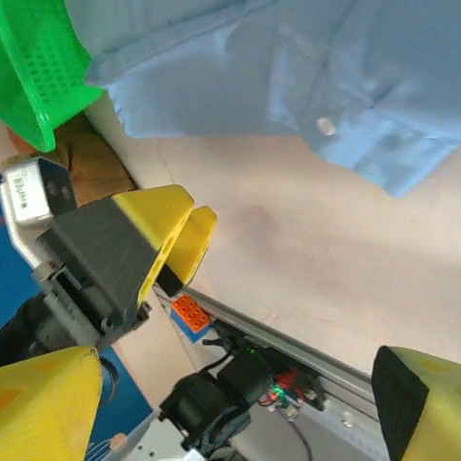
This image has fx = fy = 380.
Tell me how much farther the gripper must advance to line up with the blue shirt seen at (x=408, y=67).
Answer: That'd be 4.5 inches.
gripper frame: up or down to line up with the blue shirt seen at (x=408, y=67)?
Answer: Go up.
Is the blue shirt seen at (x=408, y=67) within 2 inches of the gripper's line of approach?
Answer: No
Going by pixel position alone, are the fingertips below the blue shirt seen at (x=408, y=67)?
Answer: Yes.
